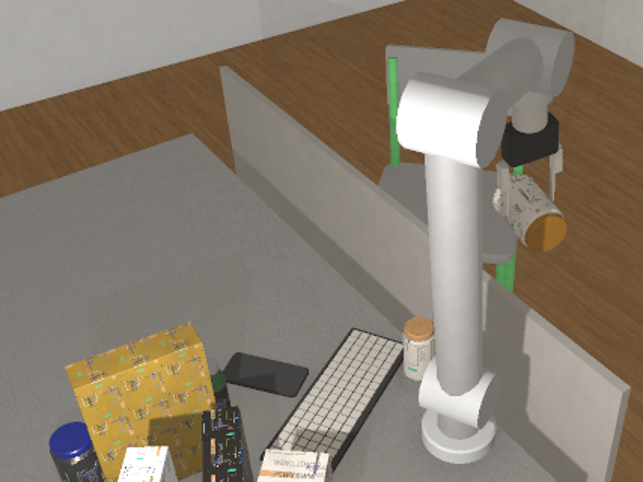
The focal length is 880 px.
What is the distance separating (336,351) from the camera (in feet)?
5.70

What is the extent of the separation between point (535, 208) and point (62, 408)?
946 millimetres

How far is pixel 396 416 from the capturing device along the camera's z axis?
1.61 m

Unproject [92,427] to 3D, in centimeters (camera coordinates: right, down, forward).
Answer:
(-34.8, 28.5, 138.7)

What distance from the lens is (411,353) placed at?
5.347 feet

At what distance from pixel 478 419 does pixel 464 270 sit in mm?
319

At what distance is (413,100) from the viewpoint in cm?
109.1

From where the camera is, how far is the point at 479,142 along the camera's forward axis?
1066mm

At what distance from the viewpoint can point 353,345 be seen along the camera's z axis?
1.75m

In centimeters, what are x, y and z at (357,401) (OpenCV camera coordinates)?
(6.8, 29.6, 162.8)

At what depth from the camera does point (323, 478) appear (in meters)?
1.32

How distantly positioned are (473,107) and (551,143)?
1.422ft

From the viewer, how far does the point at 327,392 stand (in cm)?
164.9

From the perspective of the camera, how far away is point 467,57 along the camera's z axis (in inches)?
96.64

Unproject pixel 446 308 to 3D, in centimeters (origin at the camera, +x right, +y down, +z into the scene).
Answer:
(18.7, 10.0, 130.4)
